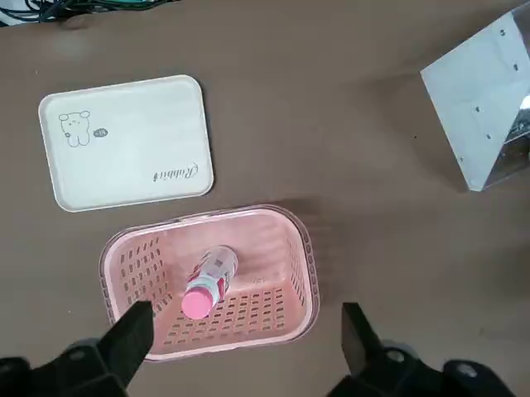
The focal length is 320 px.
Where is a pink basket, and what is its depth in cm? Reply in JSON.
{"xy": [269, 306], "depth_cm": 54.5}
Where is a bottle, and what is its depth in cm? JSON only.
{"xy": [210, 279], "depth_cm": 45.2}
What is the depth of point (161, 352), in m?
0.47
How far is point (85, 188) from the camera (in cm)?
60.8
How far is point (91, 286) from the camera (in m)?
0.63
